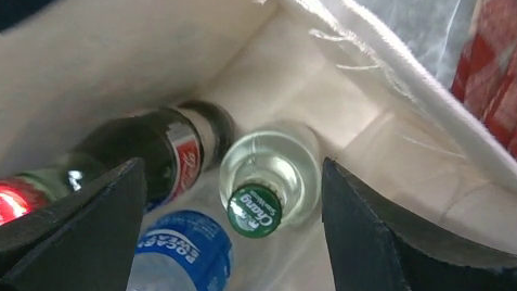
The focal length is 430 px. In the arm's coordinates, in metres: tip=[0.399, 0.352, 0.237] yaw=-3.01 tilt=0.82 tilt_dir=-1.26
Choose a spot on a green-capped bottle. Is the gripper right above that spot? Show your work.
Green-capped bottle: pixel (255, 203)
Spot straight below the gripper: (274, 133)
Offset right in the picture: about -0.001 m
Offset up in the picture: about -0.027 m
Picture right, in the arm's axes = (cos(yaw), sin(yaw)) = (cos(-3.01), sin(-3.01)) = (-0.991, -0.131)
Picture up, in the arm's axes = (-sin(yaw), cos(yaw)) = (0.131, -0.991)
Move = offset right * picture right + offset up * picture up = -0.001 * (-0.991, -0.131) + (-0.027) * (0.131, -0.991) = (-0.003, 0.027) m
New position = tip + move = (0.399, 0.352) + (-0.003, 0.027) = (0.396, 0.379) m
Length of the move = sqrt((-0.003)^2 + 0.027^2) = 0.027 m
Lined up (within 0.02 m)? 0.027 >= 0.02, so no
